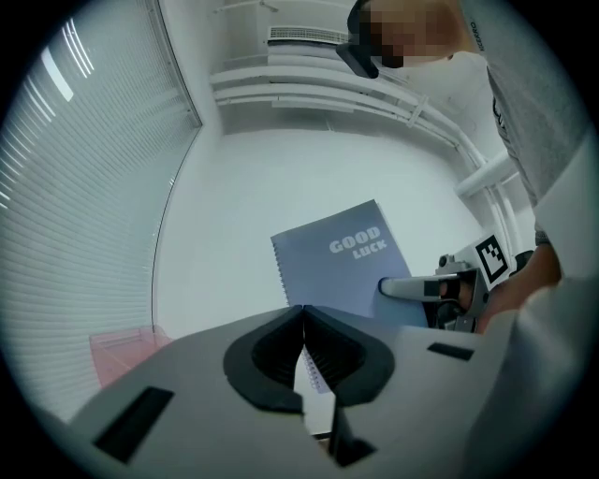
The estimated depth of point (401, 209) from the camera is 97 centimeters.
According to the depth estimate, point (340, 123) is 127 centimeters from the camera.
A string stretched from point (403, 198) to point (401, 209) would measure 11 centimeters.
